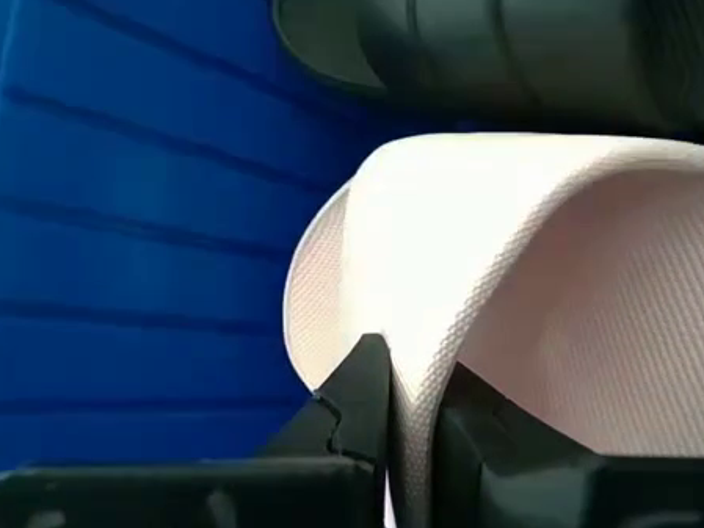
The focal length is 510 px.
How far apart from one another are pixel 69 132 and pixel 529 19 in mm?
134

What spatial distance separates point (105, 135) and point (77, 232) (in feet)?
0.11

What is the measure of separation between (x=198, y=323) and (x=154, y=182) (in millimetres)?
54

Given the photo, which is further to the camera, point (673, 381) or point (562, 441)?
point (673, 381)

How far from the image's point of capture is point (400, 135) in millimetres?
230

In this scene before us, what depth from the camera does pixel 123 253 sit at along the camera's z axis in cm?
16.9

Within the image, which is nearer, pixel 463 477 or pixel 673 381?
pixel 463 477

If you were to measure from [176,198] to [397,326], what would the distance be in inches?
4.45

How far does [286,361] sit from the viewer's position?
0.21m

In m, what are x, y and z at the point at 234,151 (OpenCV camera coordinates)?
(-0.044, -0.042, 0.188)

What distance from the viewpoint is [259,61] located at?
18.9cm

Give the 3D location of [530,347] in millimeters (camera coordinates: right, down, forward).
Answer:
(47, 22, 135)

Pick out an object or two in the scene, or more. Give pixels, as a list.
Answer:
- pink slide (593, 295)

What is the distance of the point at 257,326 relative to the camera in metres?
0.20

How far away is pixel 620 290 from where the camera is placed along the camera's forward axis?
124mm

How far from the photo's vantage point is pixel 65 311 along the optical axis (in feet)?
0.53

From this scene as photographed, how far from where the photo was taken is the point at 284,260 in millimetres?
207

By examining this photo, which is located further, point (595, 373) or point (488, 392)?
point (595, 373)
